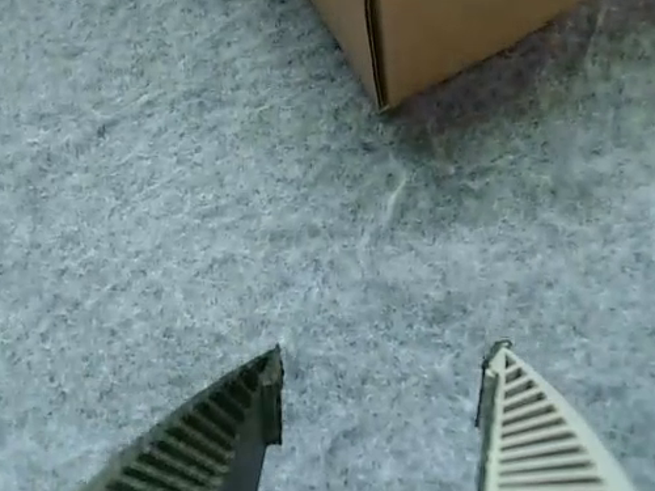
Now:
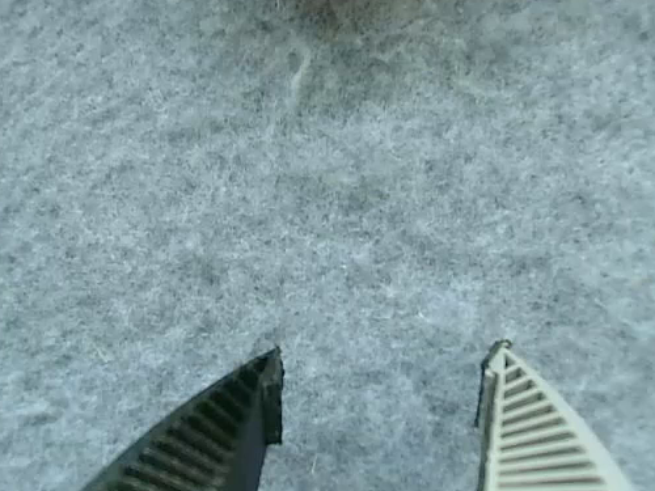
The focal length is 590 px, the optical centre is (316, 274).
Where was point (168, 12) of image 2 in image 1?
[280, 126]
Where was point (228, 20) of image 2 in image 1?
[333, 138]
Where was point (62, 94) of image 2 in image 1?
[177, 189]
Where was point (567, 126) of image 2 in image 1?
[645, 265]
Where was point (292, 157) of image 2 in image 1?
[383, 267]
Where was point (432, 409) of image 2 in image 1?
out of view
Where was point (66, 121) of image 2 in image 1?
[178, 213]
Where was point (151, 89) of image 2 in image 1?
[258, 192]
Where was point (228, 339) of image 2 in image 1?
[307, 431]
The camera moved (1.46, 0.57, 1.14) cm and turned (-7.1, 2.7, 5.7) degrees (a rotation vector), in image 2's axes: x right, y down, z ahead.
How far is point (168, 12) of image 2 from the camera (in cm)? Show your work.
In image 1: (280, 126)
Lens distortion: small
Without the rotation = (280, 126) rotated by (7.1, -2.7, -5.7) degrees = (231, 51)
Disparity in x = 231 - 168 = 63 px
Pixels from centre = 231 - 316 = -85 px
Depth = (focal length * move right - pixels from centre * move ahead) / disparity = (590 * 1.46 - (-85) * 1.14) / 63 = (861.4 - (-96.9)) / 63 = 958.3 / 63 = 15.2 cm
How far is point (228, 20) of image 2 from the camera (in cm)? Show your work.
In image 1: (333, 138)
Lens distortion: small
Without the rotation = (333, 138) rotated by (7.1, -2.7, -5.7) degrees = (287, 59)
Disparity in x = 287 - 228 = 59 px
Pixels from centre = 287 - 316 = -29 px
Depth = (focal length * move right - pixels from centre * move ahead) / disparity = (590 * 1.46 - (-29) * 1.14) / 59 = (861.4 - (-33.06)) / 59 = 894.46 / 59 = 15.2 cm
